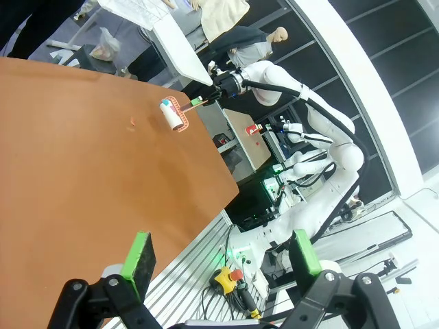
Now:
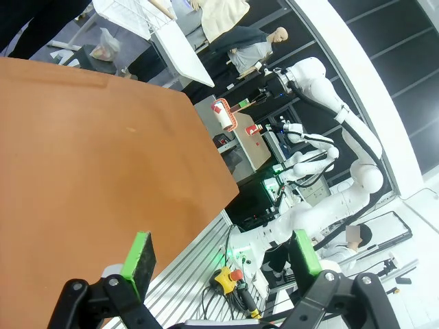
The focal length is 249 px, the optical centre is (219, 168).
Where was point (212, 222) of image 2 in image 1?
[212, 222]
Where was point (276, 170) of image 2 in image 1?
[275, 170]
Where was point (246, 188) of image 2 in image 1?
[246, 188]
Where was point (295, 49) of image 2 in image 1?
[295, 49]
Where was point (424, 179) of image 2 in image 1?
[425, 178]
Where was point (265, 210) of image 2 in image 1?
[265, 209]
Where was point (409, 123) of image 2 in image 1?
[409, 123]
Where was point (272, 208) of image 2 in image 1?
[272, 208]
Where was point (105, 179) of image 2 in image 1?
[105, 179]
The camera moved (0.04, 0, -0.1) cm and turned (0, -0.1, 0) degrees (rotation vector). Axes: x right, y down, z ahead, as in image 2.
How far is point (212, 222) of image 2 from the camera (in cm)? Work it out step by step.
Same point in image 1: (212, 222)
Lens distortion: small
Without the rotation = (212, 222) rotated by (0, 0.1, 0) degrees = (212, 222)
Disparity in x = 212 - 212 = 0 px, too small to triangulate
Estimated depth: about 106.0 cm
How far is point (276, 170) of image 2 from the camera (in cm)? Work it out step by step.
Same point in image 1: (275, 170)
Lens distortion: small
Without the rotation = (275, 170) rotated by (0, 0.1, 0) degrees = (275, 170)
Disparity in x = 275 - 276 = -1 px, too small to triangulate
Estimated depth: about 245.6 cm
